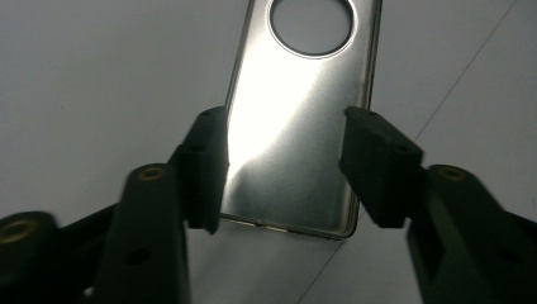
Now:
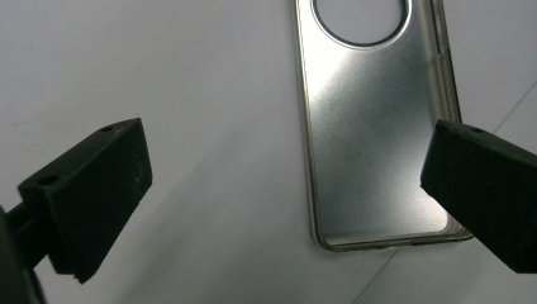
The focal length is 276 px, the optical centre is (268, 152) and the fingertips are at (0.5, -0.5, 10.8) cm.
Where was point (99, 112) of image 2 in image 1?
[61, 129]
